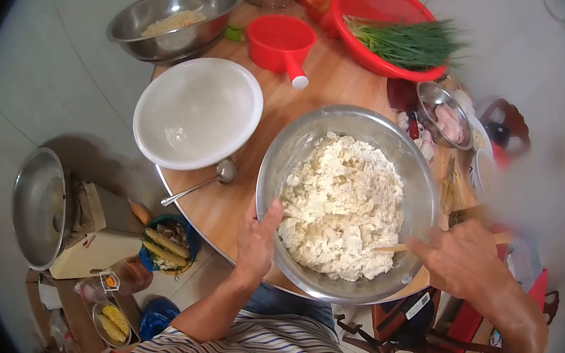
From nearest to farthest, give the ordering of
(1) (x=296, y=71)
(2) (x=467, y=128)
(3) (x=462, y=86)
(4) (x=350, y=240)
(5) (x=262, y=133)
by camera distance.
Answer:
(4) (x=350, y=240) < (1) (x=296, y=71) < (5) (x=262, y=133) < (2) (x=467, y=128) < (3) (x=462, y=86)

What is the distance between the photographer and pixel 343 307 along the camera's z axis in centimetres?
103.5

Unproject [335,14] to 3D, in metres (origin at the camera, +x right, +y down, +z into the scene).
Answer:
(0.145, -0.465, 0.472)

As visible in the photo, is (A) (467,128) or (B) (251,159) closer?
(B) (251,159)

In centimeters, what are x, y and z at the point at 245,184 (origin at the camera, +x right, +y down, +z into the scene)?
(-7.6, 1.6, 43.8)

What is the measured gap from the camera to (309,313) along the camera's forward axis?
0.48m

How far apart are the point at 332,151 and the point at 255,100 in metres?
0.19

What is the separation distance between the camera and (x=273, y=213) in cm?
30.4

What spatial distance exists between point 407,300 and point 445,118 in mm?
750

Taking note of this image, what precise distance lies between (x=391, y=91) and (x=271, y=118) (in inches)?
16.52

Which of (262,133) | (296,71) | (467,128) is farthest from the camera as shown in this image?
(467,128)

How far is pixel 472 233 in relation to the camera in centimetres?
15.9

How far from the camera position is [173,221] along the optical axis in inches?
34.55

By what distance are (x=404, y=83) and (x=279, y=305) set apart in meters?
0.81

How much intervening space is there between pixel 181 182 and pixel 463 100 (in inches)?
43.22

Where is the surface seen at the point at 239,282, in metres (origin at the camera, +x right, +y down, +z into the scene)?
(-0.064, 0.154, 0.282)

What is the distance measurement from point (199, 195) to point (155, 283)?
893mm

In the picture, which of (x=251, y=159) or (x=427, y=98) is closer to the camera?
(x=251, y=159)

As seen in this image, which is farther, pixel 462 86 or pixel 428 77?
pixel 462 86

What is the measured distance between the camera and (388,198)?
39.9 cm

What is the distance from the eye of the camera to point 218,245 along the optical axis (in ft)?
1.32

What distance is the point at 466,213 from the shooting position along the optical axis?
42.5cm

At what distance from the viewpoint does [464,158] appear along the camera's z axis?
1.968 ft
